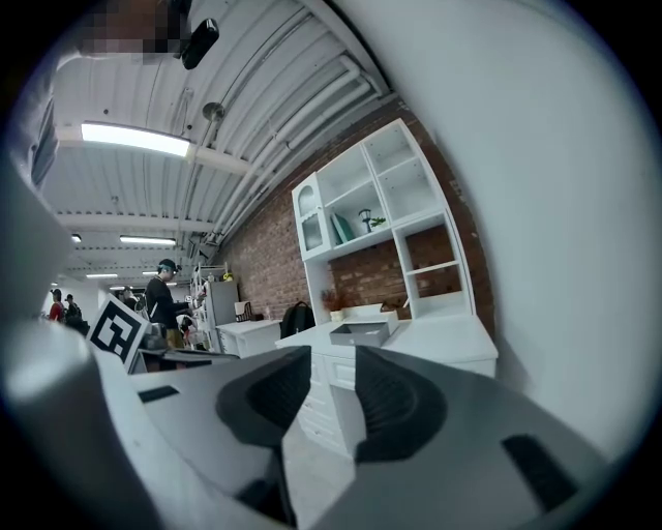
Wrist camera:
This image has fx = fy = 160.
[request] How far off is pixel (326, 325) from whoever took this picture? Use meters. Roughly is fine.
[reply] 1.1
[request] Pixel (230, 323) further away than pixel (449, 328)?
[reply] yes
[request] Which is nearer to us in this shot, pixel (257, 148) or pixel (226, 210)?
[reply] pixel (257, 148)
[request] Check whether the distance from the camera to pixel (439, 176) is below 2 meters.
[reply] yes
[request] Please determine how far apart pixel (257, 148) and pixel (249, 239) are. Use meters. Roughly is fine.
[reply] 1.4
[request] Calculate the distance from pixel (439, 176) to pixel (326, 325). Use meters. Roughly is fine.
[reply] 1.3
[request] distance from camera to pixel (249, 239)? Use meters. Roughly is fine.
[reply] 2.4
